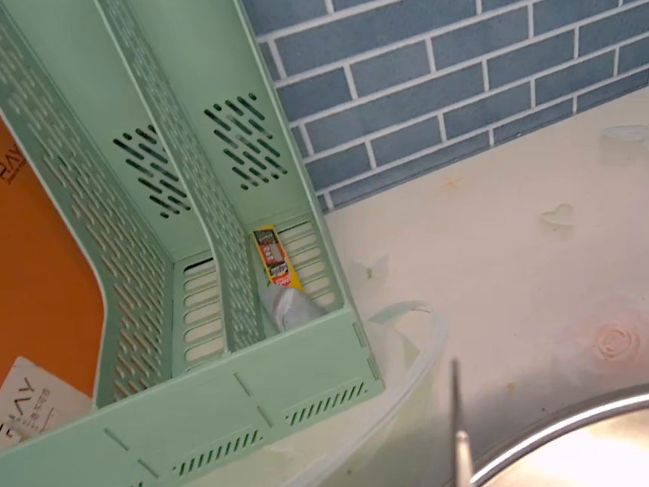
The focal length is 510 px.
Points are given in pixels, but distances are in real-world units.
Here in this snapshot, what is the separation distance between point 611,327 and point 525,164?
23.2cm

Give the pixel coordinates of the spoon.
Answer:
[460, 474]

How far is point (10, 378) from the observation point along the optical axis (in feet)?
1.252

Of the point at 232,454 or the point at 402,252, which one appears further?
the point at 402,252

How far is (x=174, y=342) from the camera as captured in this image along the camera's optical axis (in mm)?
496

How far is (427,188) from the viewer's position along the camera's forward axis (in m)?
0.554

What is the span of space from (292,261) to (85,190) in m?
0.173

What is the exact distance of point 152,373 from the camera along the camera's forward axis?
0.442m

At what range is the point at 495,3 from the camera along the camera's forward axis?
516 mm

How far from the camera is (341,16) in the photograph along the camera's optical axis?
0.503 meters

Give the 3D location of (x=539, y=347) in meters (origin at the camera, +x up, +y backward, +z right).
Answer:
(-0.077, -0.361, 0.165)

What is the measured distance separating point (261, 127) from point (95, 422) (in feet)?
0.913

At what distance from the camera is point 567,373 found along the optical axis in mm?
337

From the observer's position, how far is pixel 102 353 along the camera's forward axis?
38.7 centimetres

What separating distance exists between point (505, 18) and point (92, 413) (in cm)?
49.2

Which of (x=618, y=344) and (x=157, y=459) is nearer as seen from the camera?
(x=618, y=344)

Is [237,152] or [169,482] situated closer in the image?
[169,482]

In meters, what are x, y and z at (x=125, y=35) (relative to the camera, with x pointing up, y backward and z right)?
(0.135, -0.415, -0.129)
